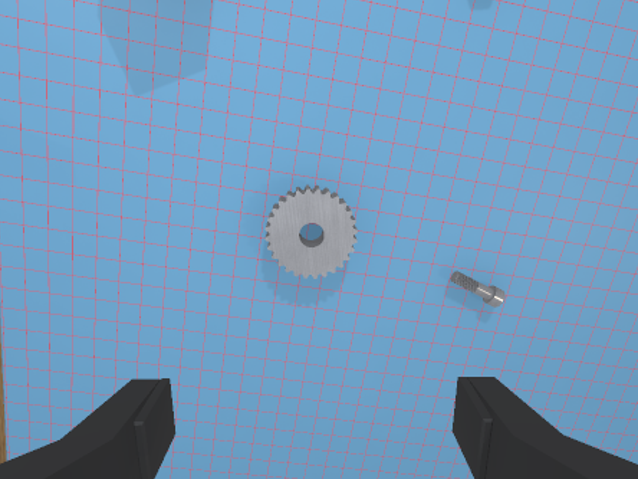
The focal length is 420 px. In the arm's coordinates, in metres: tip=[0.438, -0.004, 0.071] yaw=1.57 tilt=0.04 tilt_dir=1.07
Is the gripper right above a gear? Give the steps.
Gear: at (319, 248)
Where the gripper would land: (305, 246)
Gap right in the image ≈ 0.008 m
Gap up in the image ≈ -0.001 m
Image right, in the arm's axes = (cos(yaw), sin(yaw)) = (cos(1.57), sin(1.57)) = (0.001, 1.000)
Image up, in the arm's axes = (-sin(yaw), cos(yaw)) = (-1.000, 0.001)
Move = gap right * image right + gap up * image up = 0.008 * (0.001, 1.000) + (-0.001) * (-1.000, 0.001) = (0.001, 0.008) m
Goal = tip + move = (0.438, -0.004) + (0.001, 0.008) = (0.439, 0.004) m
Length of the move = sqrt(0.001^2 + 0.008^2) = 0.008 m
Lined up (within 0.02 m)? 0.008 < 0.02, so yes
